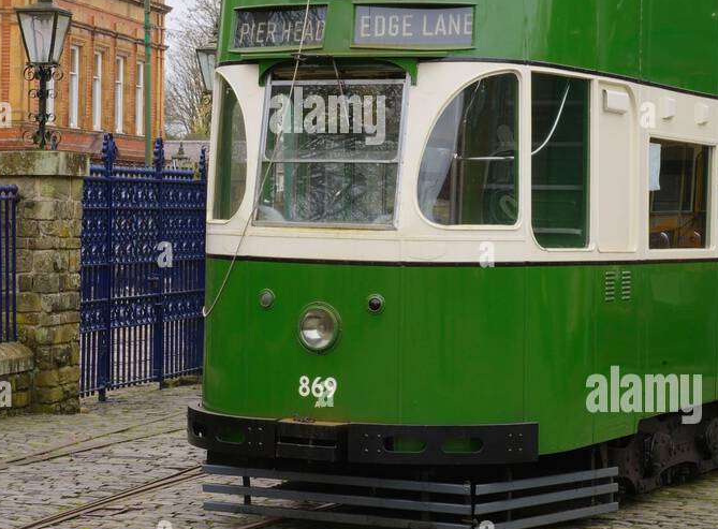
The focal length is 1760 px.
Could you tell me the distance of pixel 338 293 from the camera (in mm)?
9923

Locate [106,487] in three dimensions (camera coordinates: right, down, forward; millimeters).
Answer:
(-1714, 1514, 11997)

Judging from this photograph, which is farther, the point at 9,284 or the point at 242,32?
the point at 9,284

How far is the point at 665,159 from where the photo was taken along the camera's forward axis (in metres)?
11.4

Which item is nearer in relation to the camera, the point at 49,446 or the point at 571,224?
the point at 571,224

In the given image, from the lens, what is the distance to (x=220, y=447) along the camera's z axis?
10.2 m

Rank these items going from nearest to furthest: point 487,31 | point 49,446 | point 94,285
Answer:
point 487,31 < point 49,446 < point 94,285

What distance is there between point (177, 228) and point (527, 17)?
8.97 meters

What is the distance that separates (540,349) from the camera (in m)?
10.0

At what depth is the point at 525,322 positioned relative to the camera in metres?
9.97

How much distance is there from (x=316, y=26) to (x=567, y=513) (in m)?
3.23

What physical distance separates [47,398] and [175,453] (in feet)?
8.50

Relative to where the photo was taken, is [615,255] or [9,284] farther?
[9,284]

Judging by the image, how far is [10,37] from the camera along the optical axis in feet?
134

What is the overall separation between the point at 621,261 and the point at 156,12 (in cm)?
4090

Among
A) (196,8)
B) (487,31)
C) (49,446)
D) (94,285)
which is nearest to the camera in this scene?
(487,31)

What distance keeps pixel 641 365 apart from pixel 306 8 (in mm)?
3152

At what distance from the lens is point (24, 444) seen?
45.8 ft

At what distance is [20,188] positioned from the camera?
619 inches

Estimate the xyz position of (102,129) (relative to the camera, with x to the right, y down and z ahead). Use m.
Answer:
(-6.78, -3.57, 46.13)

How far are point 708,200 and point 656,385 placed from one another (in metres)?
1.59

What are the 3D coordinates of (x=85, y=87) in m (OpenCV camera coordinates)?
(-7.02, -4.53, 44.73)

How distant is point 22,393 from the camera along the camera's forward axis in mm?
15749
